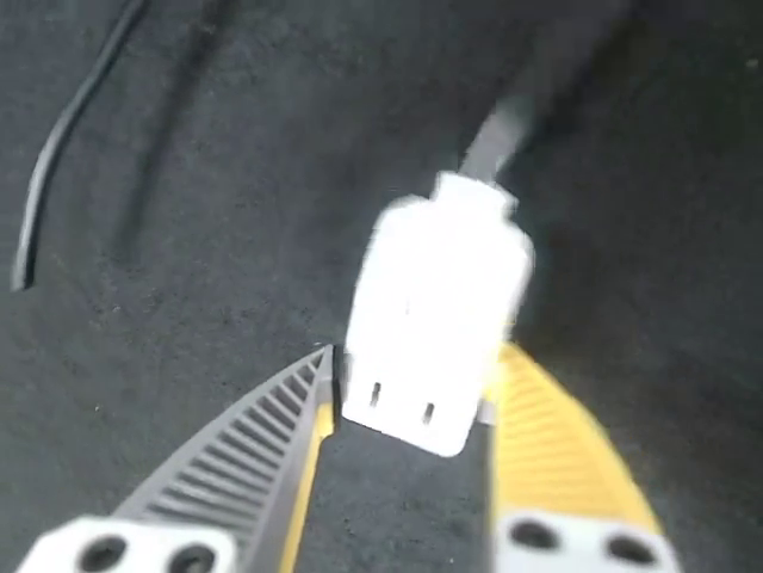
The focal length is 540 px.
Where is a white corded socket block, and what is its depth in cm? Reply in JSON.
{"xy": [446, 269], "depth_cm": 9.7}
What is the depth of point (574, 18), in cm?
10.3
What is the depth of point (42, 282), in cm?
14.9
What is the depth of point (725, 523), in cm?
12.2
